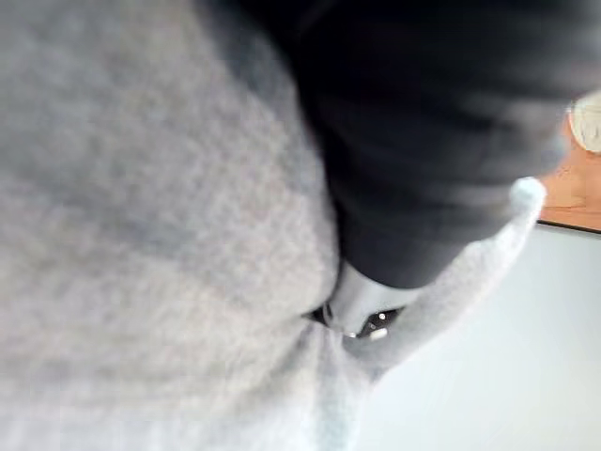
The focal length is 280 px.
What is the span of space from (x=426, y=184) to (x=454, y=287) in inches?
2.10

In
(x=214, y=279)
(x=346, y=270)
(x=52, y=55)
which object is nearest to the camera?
(x=52, y=55)

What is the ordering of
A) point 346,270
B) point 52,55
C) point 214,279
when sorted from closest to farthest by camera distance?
point 52,55
point 214,279
point 346,270

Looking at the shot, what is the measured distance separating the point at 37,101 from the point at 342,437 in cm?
11.9

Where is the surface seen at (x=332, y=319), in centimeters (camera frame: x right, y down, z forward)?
(0.8, 2.7, 9.1)

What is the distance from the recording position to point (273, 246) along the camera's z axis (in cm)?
6.0

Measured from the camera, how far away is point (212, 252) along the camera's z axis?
50 mm

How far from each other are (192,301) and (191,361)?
0.016m

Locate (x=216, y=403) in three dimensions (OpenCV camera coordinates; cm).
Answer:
(-2.1, 4.0, 6.7)

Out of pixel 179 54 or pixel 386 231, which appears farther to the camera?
pixel 386 231

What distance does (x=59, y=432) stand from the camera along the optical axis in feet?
0.142

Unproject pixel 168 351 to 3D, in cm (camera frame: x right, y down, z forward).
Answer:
(-2.7, 2.3, 5.6)

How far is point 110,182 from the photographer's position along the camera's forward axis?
4.2cm

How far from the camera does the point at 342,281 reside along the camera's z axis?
0.079m

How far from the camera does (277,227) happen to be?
0.059 m

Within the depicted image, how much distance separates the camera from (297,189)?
6.0cm

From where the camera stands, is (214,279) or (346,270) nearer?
(214,279)

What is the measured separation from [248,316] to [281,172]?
0.109ft

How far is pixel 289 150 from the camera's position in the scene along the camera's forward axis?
0.184ft

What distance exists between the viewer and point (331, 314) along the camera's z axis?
0.295 ft

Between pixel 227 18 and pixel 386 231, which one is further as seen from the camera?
pixel 386 231

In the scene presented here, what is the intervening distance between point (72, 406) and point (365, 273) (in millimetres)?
62

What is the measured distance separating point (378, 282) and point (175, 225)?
0.050 meters
